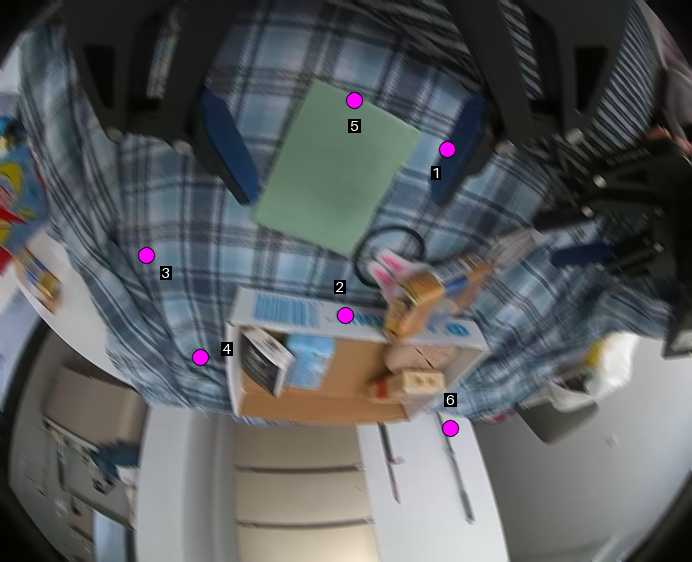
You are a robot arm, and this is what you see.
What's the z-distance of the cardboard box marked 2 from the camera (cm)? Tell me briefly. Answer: Approximately 21.0 cm.
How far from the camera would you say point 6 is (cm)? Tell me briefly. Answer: Estimated at 149.9 cm.
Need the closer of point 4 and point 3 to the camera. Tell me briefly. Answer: Point 3.
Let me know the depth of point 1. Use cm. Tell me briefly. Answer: Estimated at 8.9 cm.
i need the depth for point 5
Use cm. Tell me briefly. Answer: Somewhere near 12.6 cm.
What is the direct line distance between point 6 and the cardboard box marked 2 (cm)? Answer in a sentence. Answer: That's roughly 179.8 cm.
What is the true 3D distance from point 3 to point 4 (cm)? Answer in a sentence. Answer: It's about 13.9 cm.
